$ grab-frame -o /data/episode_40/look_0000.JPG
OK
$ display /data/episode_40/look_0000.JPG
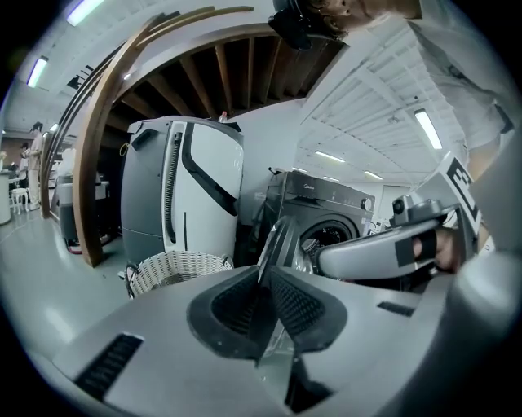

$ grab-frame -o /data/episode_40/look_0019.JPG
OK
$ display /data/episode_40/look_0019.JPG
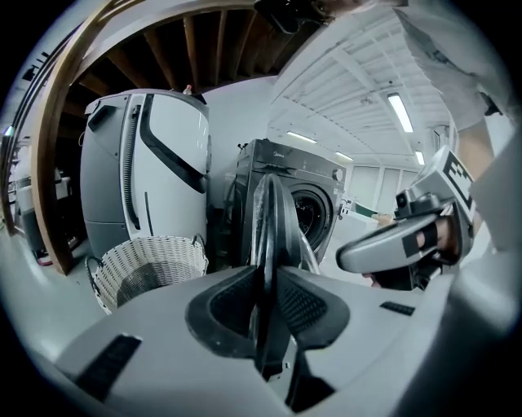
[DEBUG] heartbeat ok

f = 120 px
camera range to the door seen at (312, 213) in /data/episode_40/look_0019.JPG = 0.748 m.
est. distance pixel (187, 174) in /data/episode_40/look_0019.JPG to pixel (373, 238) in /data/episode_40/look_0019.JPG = 0.612 m.
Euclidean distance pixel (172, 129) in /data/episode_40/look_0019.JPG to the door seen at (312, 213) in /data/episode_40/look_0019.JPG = 0.858 m.
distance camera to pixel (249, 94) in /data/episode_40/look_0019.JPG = 1.479 m.
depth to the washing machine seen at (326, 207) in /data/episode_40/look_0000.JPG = 0.537 m.
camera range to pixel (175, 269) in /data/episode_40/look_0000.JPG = 0.499 m.
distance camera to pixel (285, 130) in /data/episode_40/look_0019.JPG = 3.927 m.
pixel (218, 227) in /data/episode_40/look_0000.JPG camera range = 0.587 m.
